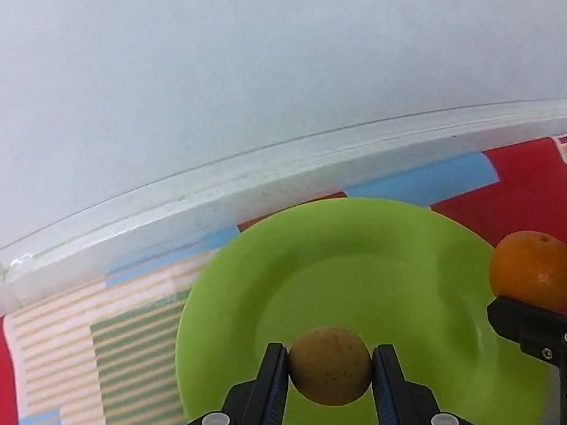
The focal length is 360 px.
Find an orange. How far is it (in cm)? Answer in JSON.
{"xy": [532, 269], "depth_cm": 13.4}
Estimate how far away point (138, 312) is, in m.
0.215
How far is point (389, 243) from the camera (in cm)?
24.9
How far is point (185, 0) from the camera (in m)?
0.142
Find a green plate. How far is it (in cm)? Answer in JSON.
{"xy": [363, 275], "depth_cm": 23.7}
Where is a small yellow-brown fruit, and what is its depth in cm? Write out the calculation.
Location: (330, 365)
Opposite edges: (289, 366), (371, 366)
Apparent size = 371 - 289 = 82 px
Physical size ≈ 2.5 cm
Depth = focal length × physical size / apparent size = 360 × 2.5 / 82 = 11.0 cm
